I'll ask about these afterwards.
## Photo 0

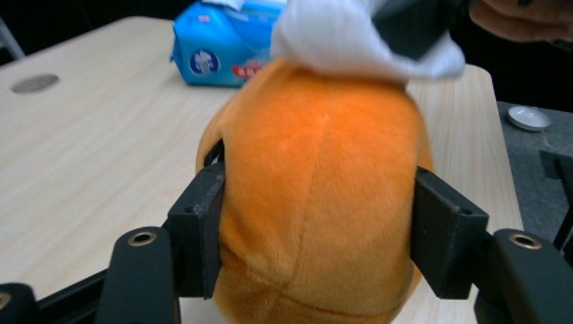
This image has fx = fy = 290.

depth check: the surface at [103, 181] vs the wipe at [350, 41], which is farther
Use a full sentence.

Between the surface at [103, 181] and the wipe at [350, 41], the object deeper in the scene is the surface at [103, 181].

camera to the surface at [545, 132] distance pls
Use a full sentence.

In this image, the depth of the surface at [545, 132] is roughly 51 in.

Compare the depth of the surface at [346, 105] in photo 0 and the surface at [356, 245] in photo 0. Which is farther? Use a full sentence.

In terms of distance to the camera, between the surface at [346, 105] in photo 0 and the surface at [356, 245] in photo 0 the larger belongs to the surface at [346, 105] in photo 0.

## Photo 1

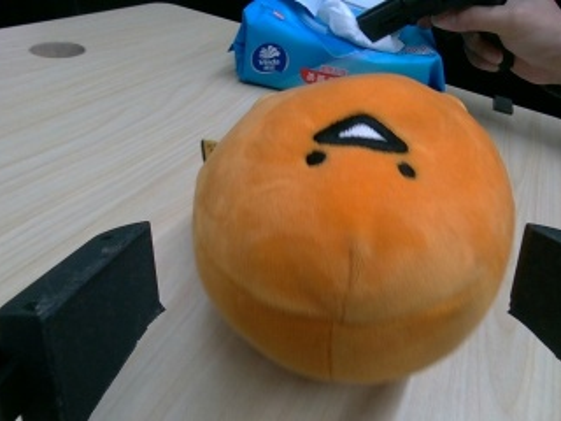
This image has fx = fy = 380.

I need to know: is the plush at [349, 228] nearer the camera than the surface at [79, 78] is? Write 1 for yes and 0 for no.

1

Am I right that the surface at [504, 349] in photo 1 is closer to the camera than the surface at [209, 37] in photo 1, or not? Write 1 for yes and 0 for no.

1

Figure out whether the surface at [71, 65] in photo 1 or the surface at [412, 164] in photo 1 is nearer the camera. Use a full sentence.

Comparing how far the surface at [412, 164] in photo 1 and the surface at [71, 65] in photo 1 are from the camera, the nearer is the surface at [412, 164] in photo 1.

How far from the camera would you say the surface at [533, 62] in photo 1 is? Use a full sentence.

The range from the camera to the surface at [533, 62] in photo 1 is 13 in.

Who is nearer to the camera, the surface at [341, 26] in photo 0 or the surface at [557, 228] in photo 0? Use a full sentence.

Of the surface at [341, 26] in photo 0 and the surface at [557, 228] in photo 0, nearest the camera position is the surface at [341, 26] in photo 0.

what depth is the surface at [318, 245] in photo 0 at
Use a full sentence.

The depth of the surface at [318, 245] in photo 0 is 3 in.

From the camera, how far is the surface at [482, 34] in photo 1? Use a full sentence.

The scene depth at the surface at [482, 34] in photo 1 is 13 in.

